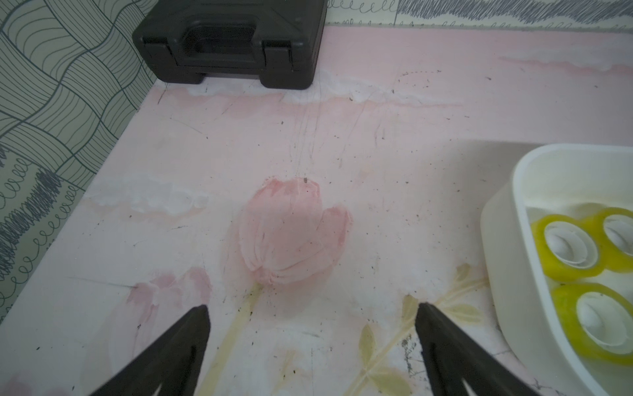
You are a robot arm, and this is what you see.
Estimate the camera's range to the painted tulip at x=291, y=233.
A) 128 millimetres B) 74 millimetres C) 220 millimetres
C) 220 millimetres
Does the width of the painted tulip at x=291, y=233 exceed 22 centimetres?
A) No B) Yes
A) No
